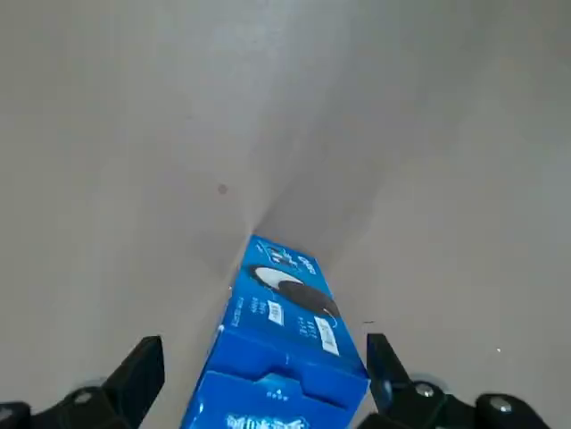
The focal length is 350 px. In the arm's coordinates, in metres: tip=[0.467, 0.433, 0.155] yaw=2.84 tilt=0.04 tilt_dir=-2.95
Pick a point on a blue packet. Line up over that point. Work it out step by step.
Blue packet: pixel (282, 331)
Where the gripper would land: (267, 337)
Gap right in the image ≈ 0.006 m
Gap up in the image ≈ 0.010 m
Image right, in the arm's axes = (cos(yaw), sin(yaw)) = (cos(2.84), sin(2.84)) = (-0.955, 0.297)
Image up, in the arm's axes = (-sin(yaw), cos(yaw)) = (-0.297, -0.955)
Move = gap right × image right + gap up × image up = 0.006 × (-0.955, 0.297) + 0.010 × (-0.297, -0.955) = (-0.009, -0.008) m
Goal = tip + move = (0.467, 0.433) + (-0.009, -0.008) = (0.458, 0.425) m
Distance to move = √((-0.009)² + (-0.008)²) = 0.012 m
Lined up to begin with (within 0.02 m)? 0.012 < 0.02, so yes
